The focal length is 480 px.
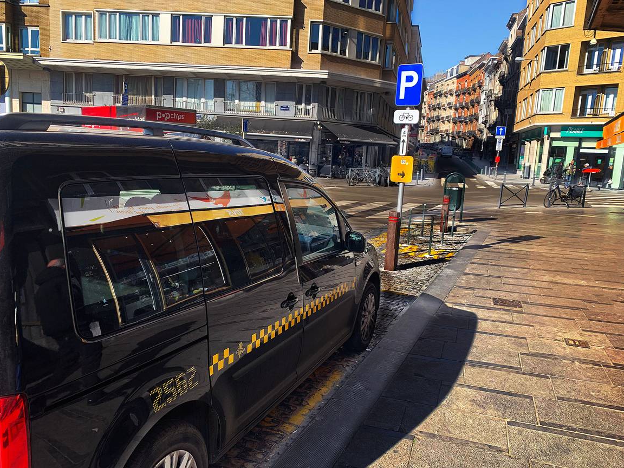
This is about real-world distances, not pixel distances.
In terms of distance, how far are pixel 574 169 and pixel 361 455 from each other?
32.9 m

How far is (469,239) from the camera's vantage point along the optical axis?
11415 mm

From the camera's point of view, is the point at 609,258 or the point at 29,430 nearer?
the point at 29,430

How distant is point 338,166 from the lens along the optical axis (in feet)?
114

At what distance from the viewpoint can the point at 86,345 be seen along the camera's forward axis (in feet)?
5.69

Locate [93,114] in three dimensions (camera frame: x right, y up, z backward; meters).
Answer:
(-3.12, 1.71, -6.89)

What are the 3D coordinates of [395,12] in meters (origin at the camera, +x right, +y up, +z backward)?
(6.54, 17.30, -37.78)

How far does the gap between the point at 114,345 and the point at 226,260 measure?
2.77 feet

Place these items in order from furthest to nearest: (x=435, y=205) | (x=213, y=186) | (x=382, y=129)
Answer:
1. (x=382, y=129)
2. (x=435, y=205)
3. (x=213, y=186)

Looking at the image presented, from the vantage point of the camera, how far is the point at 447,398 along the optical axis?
155 inches

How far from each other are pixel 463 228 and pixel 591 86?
31.4 m

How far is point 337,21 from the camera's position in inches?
1293

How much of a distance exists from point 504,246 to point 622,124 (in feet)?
14.9

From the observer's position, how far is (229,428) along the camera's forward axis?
8.43 feet

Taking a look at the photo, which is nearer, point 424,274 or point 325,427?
point 325,427

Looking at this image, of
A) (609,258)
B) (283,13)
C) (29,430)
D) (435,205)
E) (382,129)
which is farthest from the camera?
(382,129)

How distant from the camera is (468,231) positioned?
12785 mm

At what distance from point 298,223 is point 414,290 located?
408 centimetres

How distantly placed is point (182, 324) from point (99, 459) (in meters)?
0.62

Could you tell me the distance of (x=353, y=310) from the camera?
4.37 m

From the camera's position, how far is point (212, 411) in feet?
7.84

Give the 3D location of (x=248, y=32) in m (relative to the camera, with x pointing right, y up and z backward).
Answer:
(-4.18, 13.37, -31.98)

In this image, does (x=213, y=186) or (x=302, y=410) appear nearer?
(x=213, y=186)
